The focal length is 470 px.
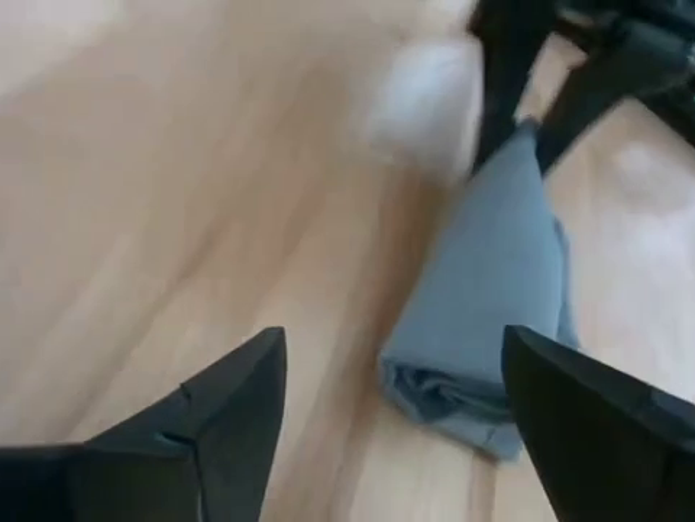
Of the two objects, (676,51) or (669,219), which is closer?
(676,51)

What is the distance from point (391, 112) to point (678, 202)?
10.16 inches

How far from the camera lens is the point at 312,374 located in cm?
14.4

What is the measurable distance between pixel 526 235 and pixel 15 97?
0.568 ft

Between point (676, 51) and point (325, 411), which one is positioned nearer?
point (325, 411)

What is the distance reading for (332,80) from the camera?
21.9 centimetres

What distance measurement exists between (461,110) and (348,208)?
0.117 m

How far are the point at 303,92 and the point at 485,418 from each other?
15.0 cm

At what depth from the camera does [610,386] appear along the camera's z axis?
7.5cm

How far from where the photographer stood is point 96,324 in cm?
12.2

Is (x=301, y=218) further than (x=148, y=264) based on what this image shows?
Yes

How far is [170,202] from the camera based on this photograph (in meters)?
0.149

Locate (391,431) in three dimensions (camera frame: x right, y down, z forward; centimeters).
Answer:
(1.4, 5.4, 14.8)

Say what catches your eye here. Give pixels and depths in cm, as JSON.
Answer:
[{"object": "towel", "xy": [498, 276], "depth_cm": 16.3}]

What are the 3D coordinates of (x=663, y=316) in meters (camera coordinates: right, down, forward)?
(0.177, 0.031, 0.260)

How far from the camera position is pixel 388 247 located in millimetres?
185

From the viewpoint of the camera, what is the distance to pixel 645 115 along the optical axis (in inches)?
16.04

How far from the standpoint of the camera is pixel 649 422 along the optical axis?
63mm
